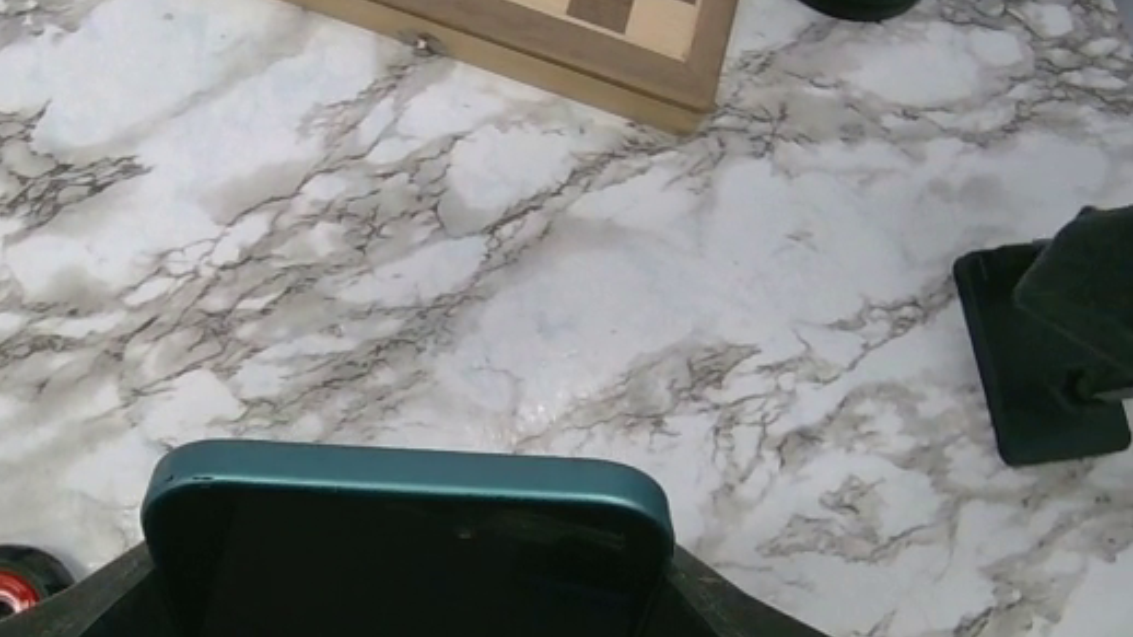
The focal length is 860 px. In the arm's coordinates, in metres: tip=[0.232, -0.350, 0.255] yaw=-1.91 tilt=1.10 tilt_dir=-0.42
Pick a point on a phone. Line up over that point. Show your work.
Phone: at (425, 618)
Going straight down, the gripper lands at: (415, 549)
Offset right in the picture ≈ 0.000 m
Offset up in the picture ≈ -0.012 m
Picture right, in the arm's axes = (cos(yaw), sin(yaw)) = (cos(-1.91), sin(-1.91)) = (-0.333, -0.943)
Picture up, in the arm's axes = (-sin(yaw), cos(yaw)) = (0.943, -0.333)
Move = offset right * picture right + offset up * picture up = 0.000 * (-0.333, -0.943) + (-0.012) * (0.943, -0.333) = (-0.011, 0.004) m
New position = tip + move = (0.232, -0.350) + (-0.011, 0.004) = (0.221, -0.346) m
Distance to move = sqrt((-0.011)^2 + 0.004^2) = 0.012 m
Lined up already (within 0.02 m)? 0.012 < 0.02, so yes
